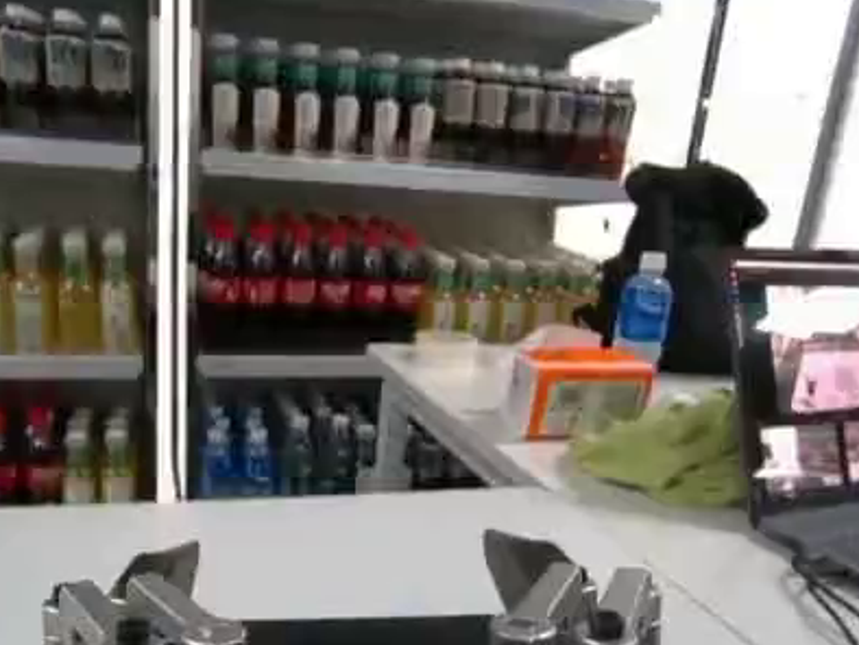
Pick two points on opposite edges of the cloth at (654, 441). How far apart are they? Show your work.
Real size ≈ 9.3 cm
Edges: (650, 408), (662, 499)
Apparent size = sqrt((662 - 650)^2 + (499 - 408)^2) = 92 px
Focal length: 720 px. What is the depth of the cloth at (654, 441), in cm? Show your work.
Distance = focal length * real size / apparent size = 720 * 9.3 / 92 = 72.8 cm
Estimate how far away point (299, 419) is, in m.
1.422
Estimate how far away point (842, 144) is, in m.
2.200
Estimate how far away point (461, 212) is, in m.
1.722
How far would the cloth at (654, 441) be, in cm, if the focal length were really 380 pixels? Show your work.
Distance = focal length * real size / apparent size = 380 * 9.3 / 92 = 38.4 cm
